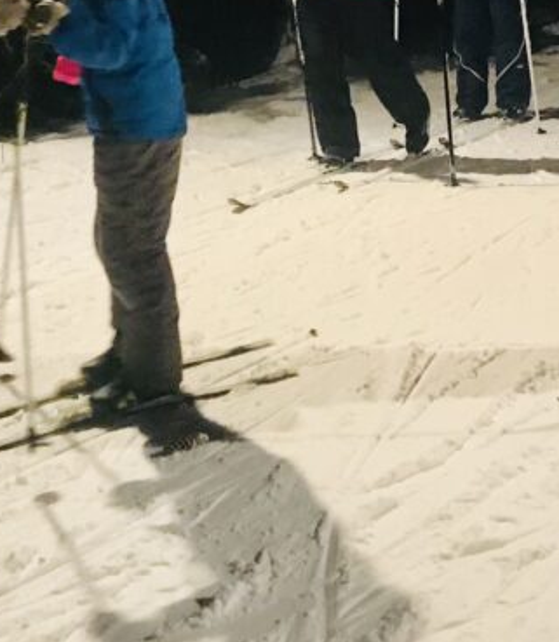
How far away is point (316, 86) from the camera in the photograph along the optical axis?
8.13 meters

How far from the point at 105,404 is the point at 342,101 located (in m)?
3.72

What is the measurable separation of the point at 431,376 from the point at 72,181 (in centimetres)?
375

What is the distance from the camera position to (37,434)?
4.83 m

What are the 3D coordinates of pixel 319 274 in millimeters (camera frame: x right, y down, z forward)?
(199, -234, 6446)

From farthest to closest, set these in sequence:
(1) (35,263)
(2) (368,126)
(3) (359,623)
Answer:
(2) (368,126)
(1) (35,263)
(3) (359,623)

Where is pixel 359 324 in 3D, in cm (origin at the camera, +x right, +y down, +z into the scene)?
(36, 1, 578)

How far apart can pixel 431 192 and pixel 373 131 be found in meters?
2.03

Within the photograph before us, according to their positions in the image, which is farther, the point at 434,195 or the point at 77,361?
the point at 434,195

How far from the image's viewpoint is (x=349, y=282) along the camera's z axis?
632cm

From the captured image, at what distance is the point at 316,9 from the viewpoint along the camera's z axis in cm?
800

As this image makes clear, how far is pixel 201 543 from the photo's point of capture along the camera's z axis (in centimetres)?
401

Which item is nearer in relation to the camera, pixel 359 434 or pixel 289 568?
pixel 289 568

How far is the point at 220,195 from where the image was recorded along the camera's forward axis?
7.89 m

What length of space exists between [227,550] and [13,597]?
61 cm

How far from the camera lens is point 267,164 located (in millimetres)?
8541

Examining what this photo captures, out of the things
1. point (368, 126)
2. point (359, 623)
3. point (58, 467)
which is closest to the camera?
point (359, 623)

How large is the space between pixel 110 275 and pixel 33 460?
2.35 feet

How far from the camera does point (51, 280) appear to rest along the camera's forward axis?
21.2ft

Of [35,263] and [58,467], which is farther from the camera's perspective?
[35,263]

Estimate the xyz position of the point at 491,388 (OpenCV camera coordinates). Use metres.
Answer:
(0.82, 0.26, 5.00)

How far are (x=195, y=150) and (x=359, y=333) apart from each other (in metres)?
3.73

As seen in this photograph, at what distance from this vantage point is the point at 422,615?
11.7 ft
